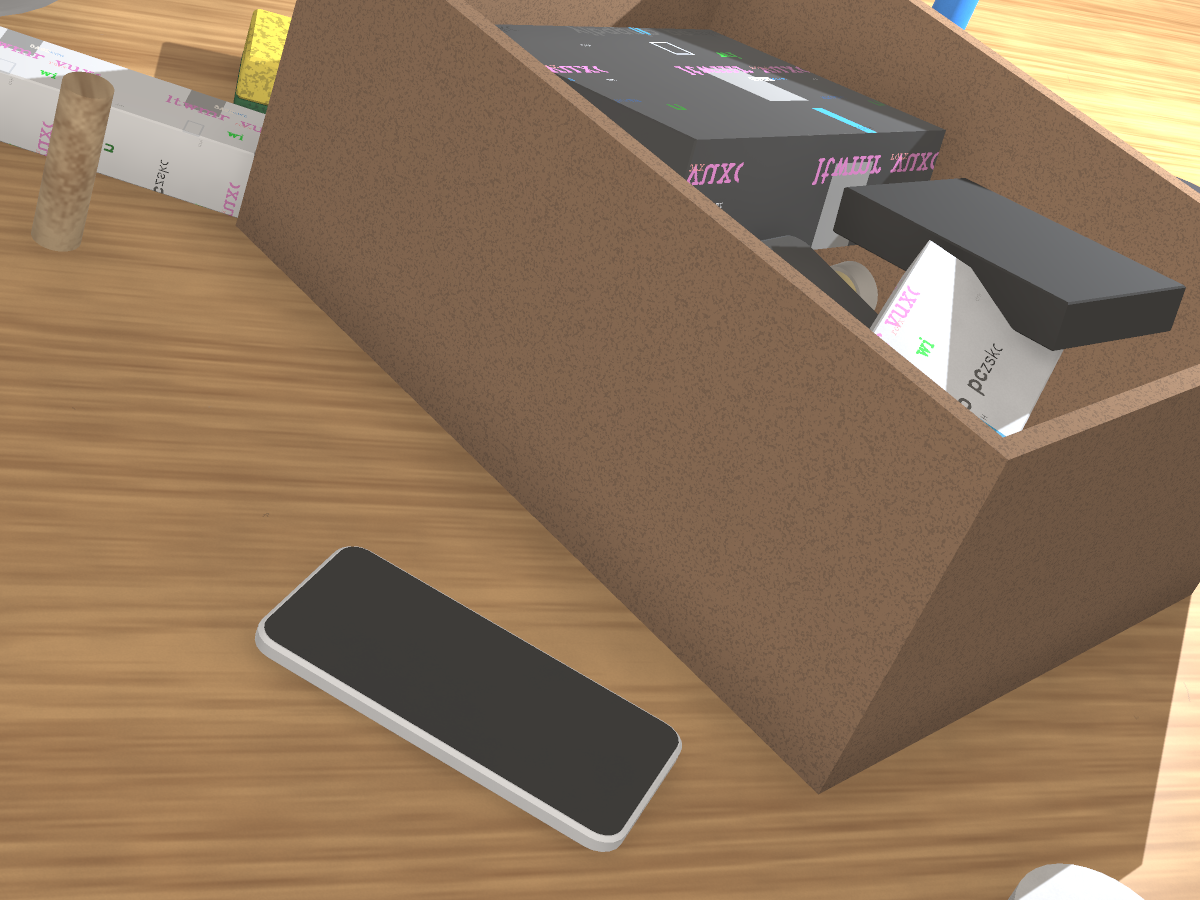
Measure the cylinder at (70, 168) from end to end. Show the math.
True span ≈ 8.3 cm
Edges: (54, 250), (90, 73)
Span in pixels = √((90 - 54)² + (250 - 73)²) = 181 px
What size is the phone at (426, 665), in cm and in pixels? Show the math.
True span ≈ 15.6 cm
Edges: (296, 588), (650, 799)
Span in pixels = √((650 - 296)² + (799 - 588)²) = 412 px
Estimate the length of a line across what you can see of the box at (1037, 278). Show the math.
True span ≈ 14.8 cm
Edges: (851, 187), (1149, 333)
Span in pixels = √((1149 - 851)² + (333 - 187)²) = 332 px
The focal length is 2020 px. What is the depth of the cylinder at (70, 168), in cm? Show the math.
Distance = focal length · true span / span in pixels = 2020 · 8.3 / 181 = 92.6 cm
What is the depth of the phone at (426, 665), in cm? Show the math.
Distance = focal length · true span / span in pixels = 2020 · 15.6 / 412 = 76.5 cm
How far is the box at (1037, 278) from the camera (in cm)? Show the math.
Distance = focal length · true span / span in pixels = 2020 · 14.8 / 332 = 90.0 cm
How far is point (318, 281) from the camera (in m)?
0.94
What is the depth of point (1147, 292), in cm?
87.4
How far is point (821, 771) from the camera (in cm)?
78.3
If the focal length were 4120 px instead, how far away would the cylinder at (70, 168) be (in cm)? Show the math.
Distance = focal length · true span / span in pixels = 4120 · 8.3 / 181 = 188.9 cm
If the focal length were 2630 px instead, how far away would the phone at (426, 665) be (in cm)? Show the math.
Distance = focal length · true span / span in pixels = 2630 · 15.6 / 412 = 99.6 cm
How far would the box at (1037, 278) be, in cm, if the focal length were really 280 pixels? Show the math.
Distance = focal length · true span / span in pixels = 280 · 14.8 / 332 = 12.5 cm
